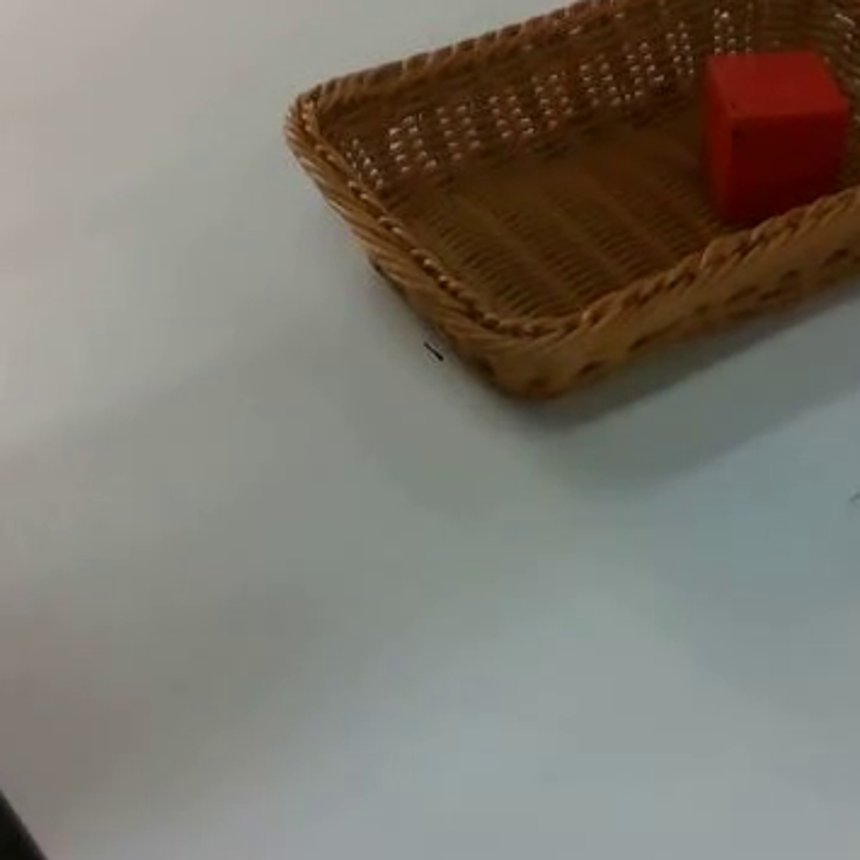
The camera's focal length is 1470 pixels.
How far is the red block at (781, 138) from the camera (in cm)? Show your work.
Actual span ~ 5.8 cm
Opposite edges: (705, 142), (846, 136)
Span in the image = sqrt((846 - 705)**2 + (142 - 136)**2) = 141 px
Distance from the camera = focal length * actual span / span in the image = 1470 * 5.8 / 141 = 60.5 cm
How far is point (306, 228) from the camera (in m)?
0.674
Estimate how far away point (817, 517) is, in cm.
54.3
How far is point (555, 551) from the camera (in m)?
0.535
